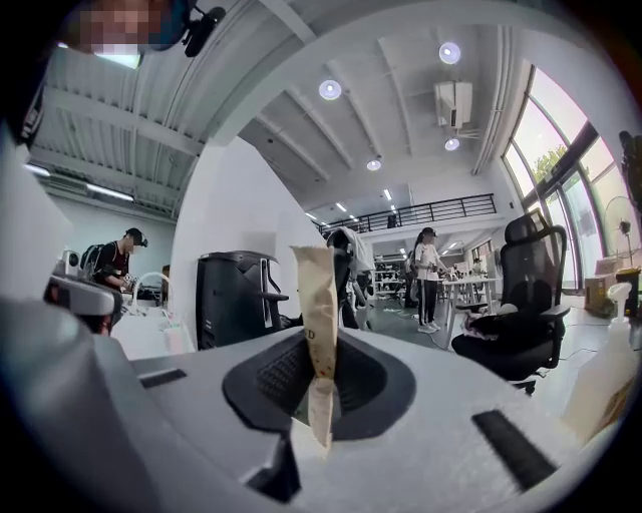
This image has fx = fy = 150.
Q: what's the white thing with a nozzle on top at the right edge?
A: it's a plastic spray or pump bottle.
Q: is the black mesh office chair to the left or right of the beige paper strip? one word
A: right
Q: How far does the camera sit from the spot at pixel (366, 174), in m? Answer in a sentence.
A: From the lens, the spot at pixel (366, 174) is about 5.99 meters away.
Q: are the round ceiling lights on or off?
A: they're on
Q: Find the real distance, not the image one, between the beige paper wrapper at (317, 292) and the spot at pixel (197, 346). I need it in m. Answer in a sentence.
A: In the real scene, the beige paper wrapper at (317, 292) and the spot at pixel (197, 346) are separated by 1.68 meters, point to point.
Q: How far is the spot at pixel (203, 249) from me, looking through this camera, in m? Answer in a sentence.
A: The distance between the lens and the spot at pixel (203, 249) is 1.22 meters.
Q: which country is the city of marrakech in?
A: marrakech is in morocco.
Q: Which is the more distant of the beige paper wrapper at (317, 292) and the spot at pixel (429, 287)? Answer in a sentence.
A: Checking the beige paper wrapper at (317, 292) against the spot at pixel (429, 287), the farther from the camera turns out to be the spot at pixel (429, 287).
